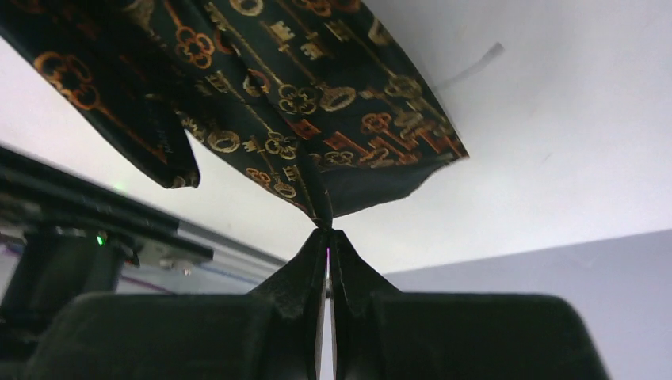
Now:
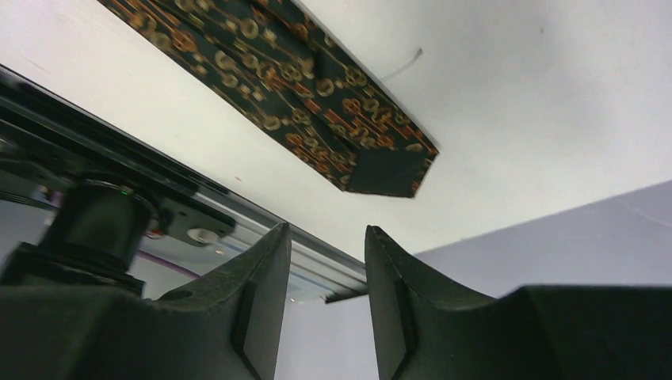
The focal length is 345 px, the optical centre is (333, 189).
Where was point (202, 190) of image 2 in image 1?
[183, 226]
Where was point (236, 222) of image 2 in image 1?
[214, 252]
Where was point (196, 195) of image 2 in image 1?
[177, 231]
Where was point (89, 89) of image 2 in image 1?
[79, 151]
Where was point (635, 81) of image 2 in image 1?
[598, 187]
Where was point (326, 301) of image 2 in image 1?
hidden
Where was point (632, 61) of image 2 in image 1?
[602, 177]
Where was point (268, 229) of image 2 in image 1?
[246, 255]
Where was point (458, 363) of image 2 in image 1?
on the gripper
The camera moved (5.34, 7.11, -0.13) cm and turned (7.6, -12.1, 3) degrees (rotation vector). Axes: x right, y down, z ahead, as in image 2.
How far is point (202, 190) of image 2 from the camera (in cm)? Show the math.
Match in image 1: (183, 226)
Lens distortion: small
Without the rotation = (183, 226) rotated by (-7.6, 12.1, -3) degrees = (264, 275)
Parallax in y = 275 - 190 = 85 px
Pixels from centre = 275 - 189 = 86 px
Depth = (focal length * move down - pixels from centre * move ahead) / parallax = (345 * 7.11 - 86 * (-0.13)) / 85 = (2452.95 - (-11.18)) / 85 = 2464.13 / 85 = 29.0 cm
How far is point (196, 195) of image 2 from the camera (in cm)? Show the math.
Match in image 1: (177, 231)
Lens distortion: small
Without the rotation = (177, 231) rotated by (-7.6, 12.1, -3) degrees = (259, 280)
Parallax in y = 280 - 195 = 85 px
Pixels from centre = 280 - 189 = 91 px
Depth = (focal length * move down - pixels from centre * move ahead) / parallax = (345 * 7.11 - 91 * (-0.13)) / 85 = (2452.95 - (-11.83)) / 85 = 2464.78 / 85 = 29.0 cm
